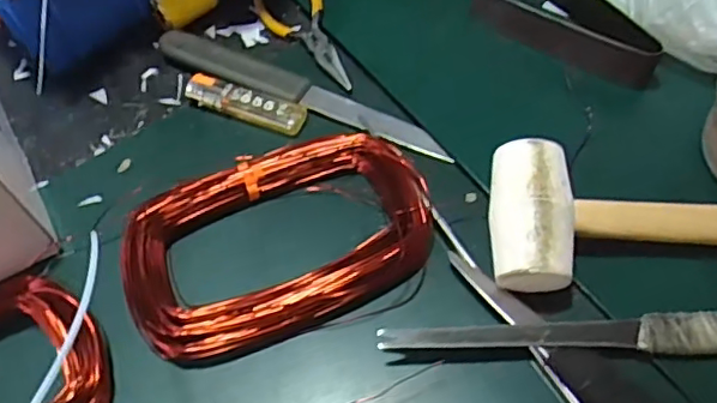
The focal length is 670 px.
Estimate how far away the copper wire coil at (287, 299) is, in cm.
39.7
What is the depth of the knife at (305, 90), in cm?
46.8
